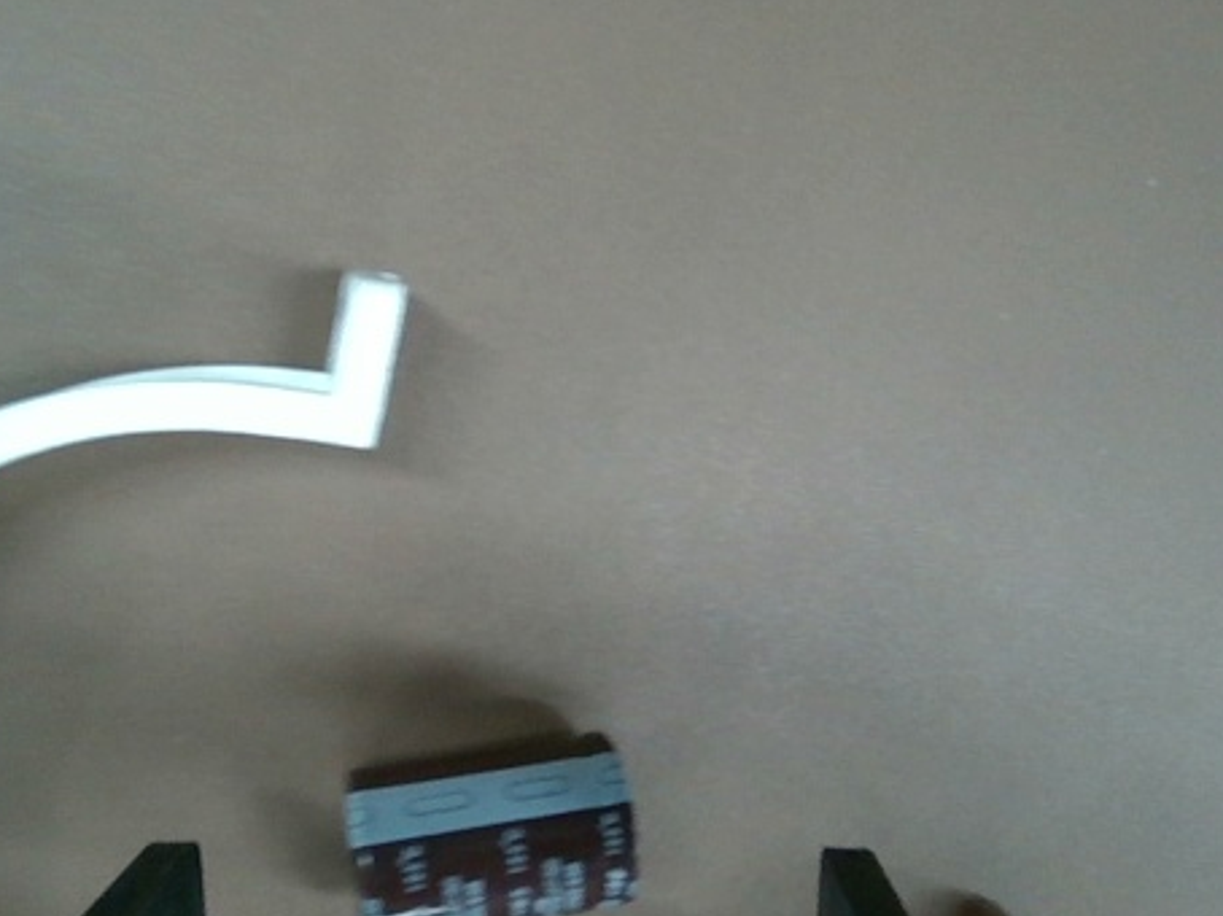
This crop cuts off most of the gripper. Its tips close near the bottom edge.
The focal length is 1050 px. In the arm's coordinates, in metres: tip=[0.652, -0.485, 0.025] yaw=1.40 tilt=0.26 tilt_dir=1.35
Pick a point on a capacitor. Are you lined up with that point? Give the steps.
Capacitor: at (491, 841)
Going straight down, the gripper lands at: (501, 884)
Gap right in the picture ≈ -0.001 m
Gap up in the picture ≈ 0.007 m
Picture right, in the arm's axes = (cos(yaw), sin(yaw)) = (cos(1.40), sin(1.40)) = (0.170, 0.985)
Picture up, in the arm's axes = (-sin(yaw), cos(yaw)) = (-0.985, 0.170)
Move = gap right · picture right + gap up · picture up = -0.001 · (0.170, 0.985) + 0.007 · (-0.985, 0.170) = (-0.007, 0.000) m
Goal = tip + move = (0.652, -0.485) + (-0.007, 0.000) = (0.645, -0.485) m
Length of the move = √((-0.007)² + 0.000²) = 0.007 m
Lined up (within 0.02 m)? 0.007 < 0.02, so yes
